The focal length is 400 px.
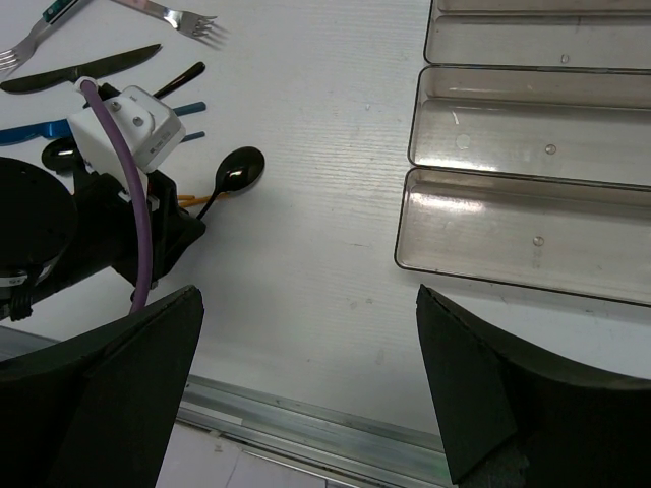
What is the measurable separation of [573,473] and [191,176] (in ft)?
1.343

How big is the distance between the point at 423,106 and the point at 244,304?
0.252 metres

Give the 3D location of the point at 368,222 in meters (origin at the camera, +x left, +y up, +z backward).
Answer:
(-0.040, 0.026, -0.368)

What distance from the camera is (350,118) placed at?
376mm

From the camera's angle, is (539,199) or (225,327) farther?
(225,327)

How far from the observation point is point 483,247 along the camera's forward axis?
0.342 meters

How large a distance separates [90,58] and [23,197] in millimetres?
343

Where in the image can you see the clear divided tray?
(529, 219)

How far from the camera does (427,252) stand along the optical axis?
1.158 ft

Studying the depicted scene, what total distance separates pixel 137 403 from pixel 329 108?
336 millimetres

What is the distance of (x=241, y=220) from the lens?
0.398 m

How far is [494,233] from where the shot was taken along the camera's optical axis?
13.38 inches

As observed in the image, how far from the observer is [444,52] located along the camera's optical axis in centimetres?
35.7

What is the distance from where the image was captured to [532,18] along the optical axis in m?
0.340

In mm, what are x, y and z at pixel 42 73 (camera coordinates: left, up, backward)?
(331, 206, -460)

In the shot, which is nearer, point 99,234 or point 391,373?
point 99,234

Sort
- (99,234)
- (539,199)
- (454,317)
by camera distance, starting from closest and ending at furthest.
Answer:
(454,317) < (99,234) < (539,199)

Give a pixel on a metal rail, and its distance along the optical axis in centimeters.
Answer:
[336,432], 37.0 centimeters

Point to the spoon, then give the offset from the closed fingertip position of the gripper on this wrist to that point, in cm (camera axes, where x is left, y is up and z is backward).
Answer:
(241, 167), offset (7.6, 9.8, -24.1)

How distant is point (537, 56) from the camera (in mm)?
338
